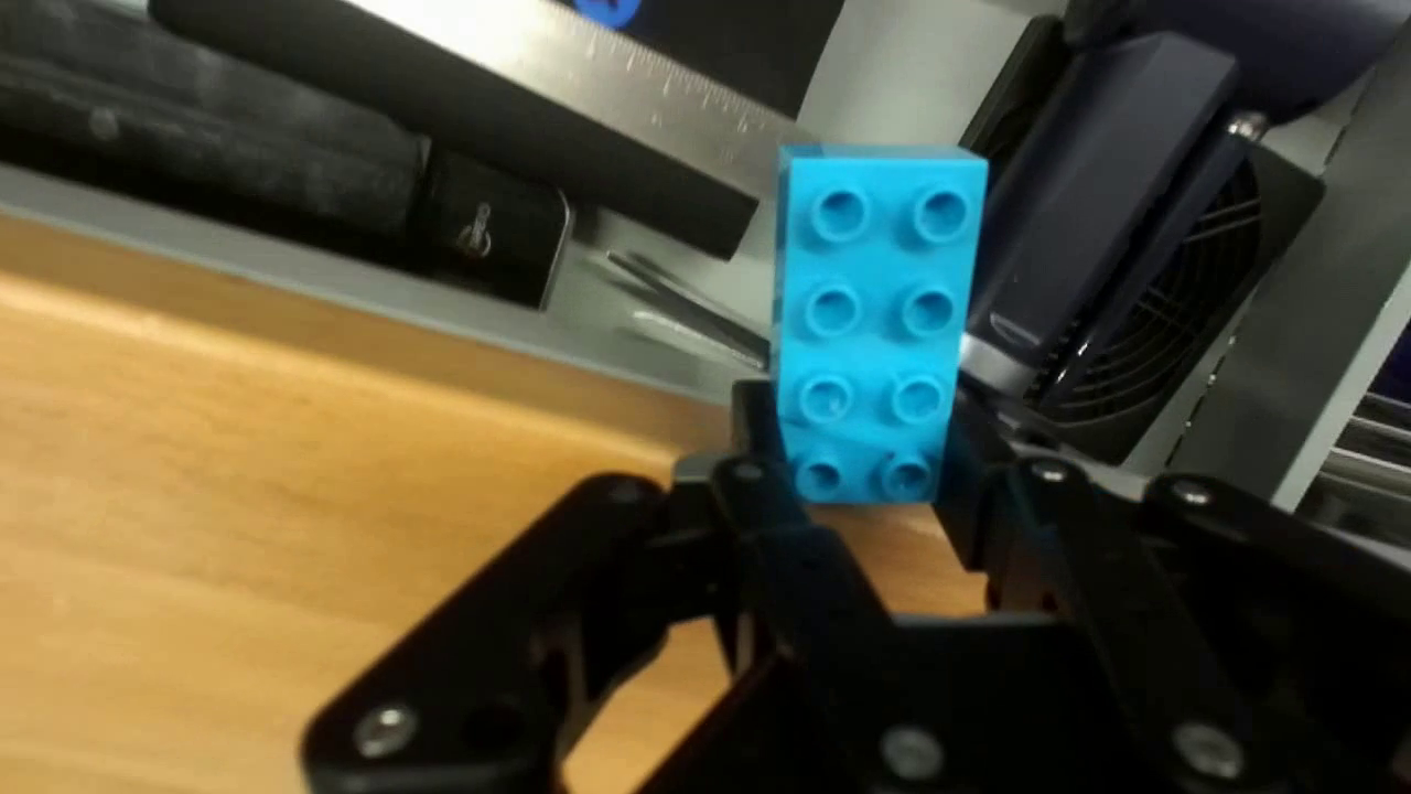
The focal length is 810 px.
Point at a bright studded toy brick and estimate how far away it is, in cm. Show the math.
Location: (879, 202)
Opposite edges: (774, 320), (963, 328)
Size in pixels = √((963 − 774)² + (328 − 320)²) = 189 px
Real size ≈ 3.4 cm
Distance = focal length × real size ÷ size in pixels = 810 × 3.4 ÷ 189 = 14.6 cm
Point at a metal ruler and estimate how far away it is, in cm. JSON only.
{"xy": [526, 40], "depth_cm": 26.2}
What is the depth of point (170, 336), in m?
0.163
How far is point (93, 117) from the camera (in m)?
0.271
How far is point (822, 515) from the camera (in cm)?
17.8
